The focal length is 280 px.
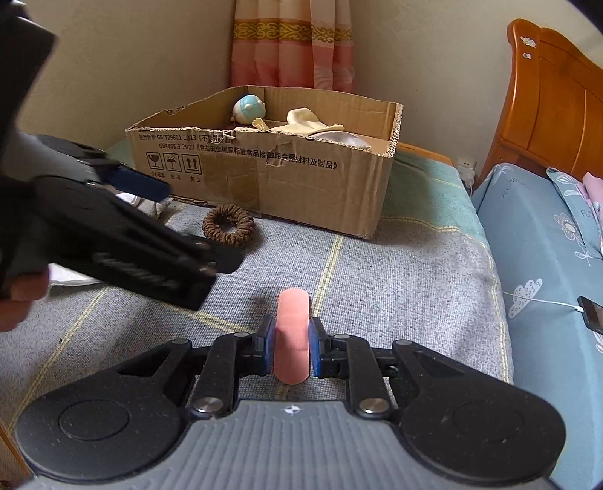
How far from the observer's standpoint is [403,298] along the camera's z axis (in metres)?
0.188

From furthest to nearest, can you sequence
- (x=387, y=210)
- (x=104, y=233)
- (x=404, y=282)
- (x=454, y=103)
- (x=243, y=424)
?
(x=454, y=103) → (x=387, y=210) → (x=404, y=282) → (x=104, y=233) → (x=243, y=424)

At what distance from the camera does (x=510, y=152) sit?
2.421 feet

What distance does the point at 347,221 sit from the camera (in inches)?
8.52

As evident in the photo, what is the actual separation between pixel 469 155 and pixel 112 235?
4.253ft

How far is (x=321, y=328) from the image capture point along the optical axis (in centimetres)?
12.2

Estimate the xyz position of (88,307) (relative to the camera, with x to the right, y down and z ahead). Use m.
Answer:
(-0.156, 0.037, 0.170)

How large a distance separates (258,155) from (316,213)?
6.5 cm

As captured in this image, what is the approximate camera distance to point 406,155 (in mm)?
372

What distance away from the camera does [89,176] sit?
4.89 inches

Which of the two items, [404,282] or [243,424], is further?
[404,282]

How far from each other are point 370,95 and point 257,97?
812mm

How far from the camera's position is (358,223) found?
0.703 ft

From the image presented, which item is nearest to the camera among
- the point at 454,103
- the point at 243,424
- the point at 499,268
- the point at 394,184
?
the point at 243,424

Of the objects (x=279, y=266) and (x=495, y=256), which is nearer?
(x=279, y=266)

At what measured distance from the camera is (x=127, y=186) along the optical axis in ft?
0.601

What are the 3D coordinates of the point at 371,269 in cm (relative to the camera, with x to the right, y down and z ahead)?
(6.0, 0.8, 21.1)

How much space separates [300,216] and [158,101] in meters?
0.491

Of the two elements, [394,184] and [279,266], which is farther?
[394,184]

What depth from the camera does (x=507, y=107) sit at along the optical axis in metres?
0.667

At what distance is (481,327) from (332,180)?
0.155 metres

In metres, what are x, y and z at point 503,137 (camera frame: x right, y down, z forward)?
(0.752, -0.434, 0.723)

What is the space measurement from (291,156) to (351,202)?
0.056 metres
